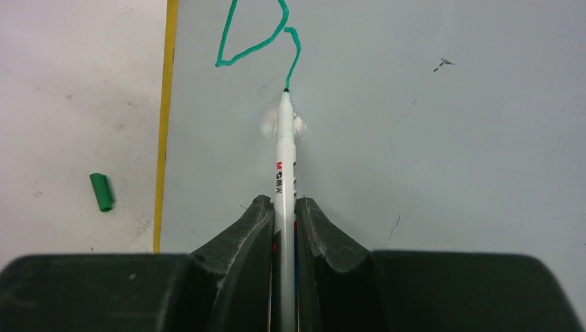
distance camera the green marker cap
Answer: Roughly 11.8 inches.
